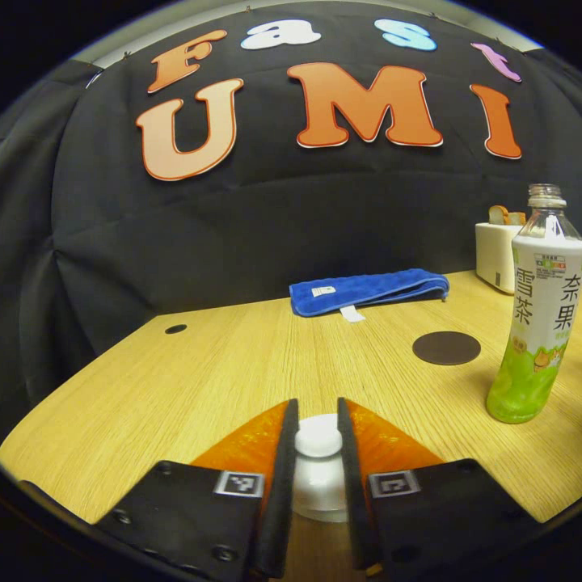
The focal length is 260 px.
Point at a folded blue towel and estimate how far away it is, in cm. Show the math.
Location: (366, 289)
Edge pixels: (292, 301), (446, 279)
Span in the image = √((446 − 292)² + (301 − 279)²) = 156 px
True span ≈ 34.3 cm
Distance = focal length × true span / span in the image = 260 × 34.3 / 156 = 57.2 cm
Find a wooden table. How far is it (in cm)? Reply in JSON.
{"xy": [217, 364], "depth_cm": 37.4}
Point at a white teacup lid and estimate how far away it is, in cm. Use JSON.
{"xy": [318, 477], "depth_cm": 8.5}
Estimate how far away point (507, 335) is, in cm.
30.5
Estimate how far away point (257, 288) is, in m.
0.656
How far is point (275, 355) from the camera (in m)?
0.390
